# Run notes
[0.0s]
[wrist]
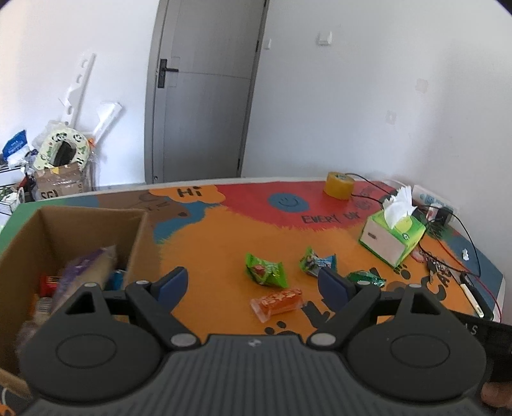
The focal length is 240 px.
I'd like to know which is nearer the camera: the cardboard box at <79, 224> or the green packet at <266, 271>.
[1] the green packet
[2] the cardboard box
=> 2
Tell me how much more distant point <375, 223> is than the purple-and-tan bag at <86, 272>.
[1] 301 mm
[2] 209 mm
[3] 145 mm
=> 2
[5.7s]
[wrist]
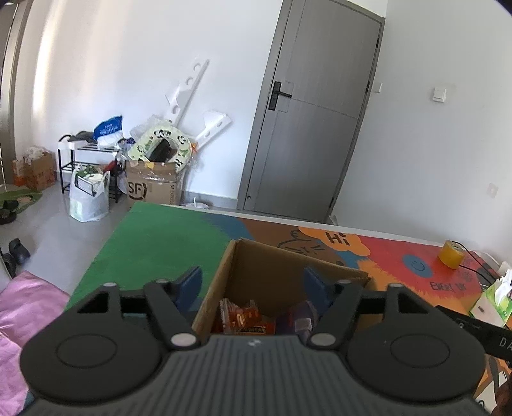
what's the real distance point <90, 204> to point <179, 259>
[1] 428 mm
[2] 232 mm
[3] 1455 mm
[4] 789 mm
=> 3
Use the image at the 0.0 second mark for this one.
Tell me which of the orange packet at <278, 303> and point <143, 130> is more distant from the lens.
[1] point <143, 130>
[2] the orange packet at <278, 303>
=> 1
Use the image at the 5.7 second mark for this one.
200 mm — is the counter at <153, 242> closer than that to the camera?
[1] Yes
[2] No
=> 2
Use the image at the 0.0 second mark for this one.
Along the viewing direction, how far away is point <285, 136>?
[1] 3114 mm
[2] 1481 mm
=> 2
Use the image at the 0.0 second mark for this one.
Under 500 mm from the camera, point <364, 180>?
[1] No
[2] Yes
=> 1
